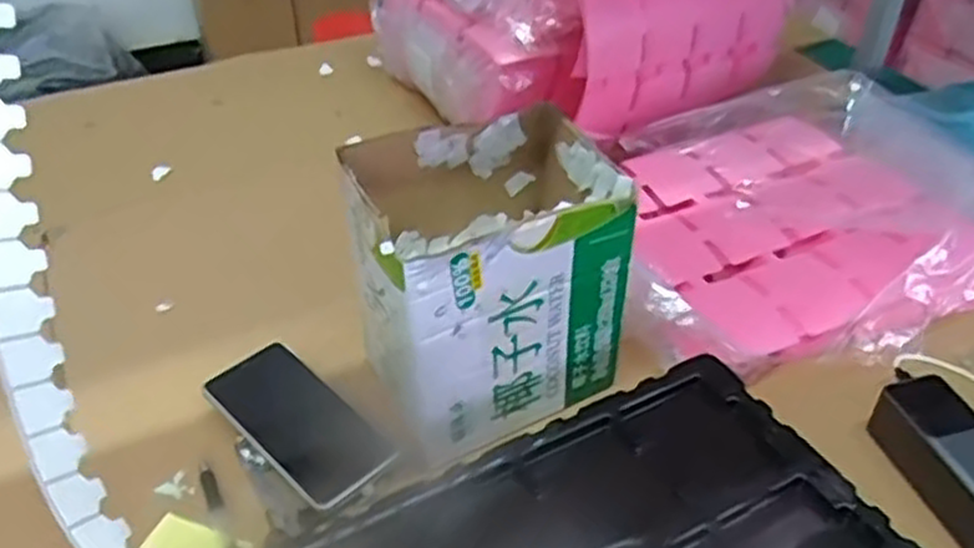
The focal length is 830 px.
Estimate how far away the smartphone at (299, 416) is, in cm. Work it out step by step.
Edges: (238, 362), (362, 486)
True span parallel to the image plane ≈ 13.9 cm
Span in pixels = √((362 − 238)² + (486 − 362)²) = 175 px
Distance = focal length × true span / span in pixels = 830 × 13.9 / 175 = 65.9 cm
